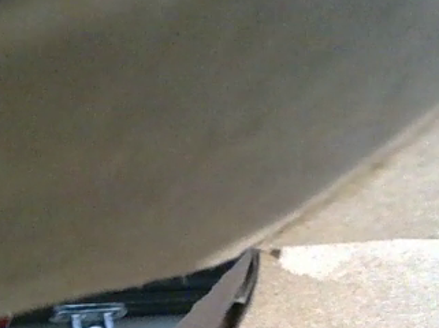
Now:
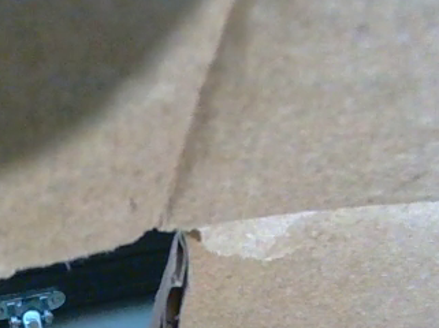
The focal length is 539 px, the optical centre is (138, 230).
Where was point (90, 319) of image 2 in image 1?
[131, 319]
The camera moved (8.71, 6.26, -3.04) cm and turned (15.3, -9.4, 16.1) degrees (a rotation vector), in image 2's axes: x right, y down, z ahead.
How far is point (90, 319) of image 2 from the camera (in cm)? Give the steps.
Same point in image 1: (131, 319)
Lens distortion: small
Corrected for the turn = (131, 319) rotated by (-15.3, 9.4, -16.1) degrees = (272, 464)
Disparity in x = 272 − 90 = 182 px
Pixels from centre = 272 − 138 = 134 px
Depth = (focal length × move right − pixels from centre × move ahead) / disparity = (539 × 8.71 − 134 × (-3.04)) / 182 = (4694.69 − (-407.36)) / 182 = 5102.05 / 182 = 28.0 cm
